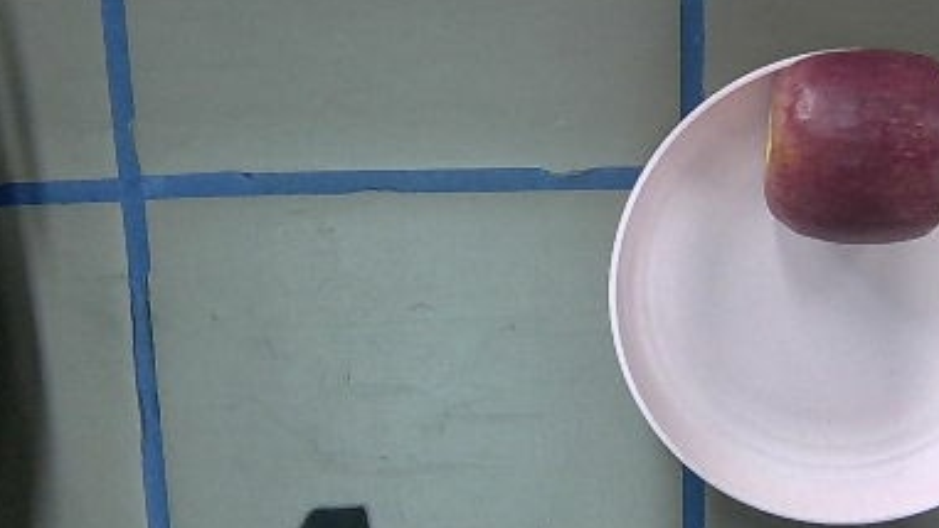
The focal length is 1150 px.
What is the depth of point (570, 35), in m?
0.483
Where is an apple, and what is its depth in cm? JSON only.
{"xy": [861, 146], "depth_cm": 41.0}
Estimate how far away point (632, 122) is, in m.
0.488
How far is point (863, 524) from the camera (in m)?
0.516
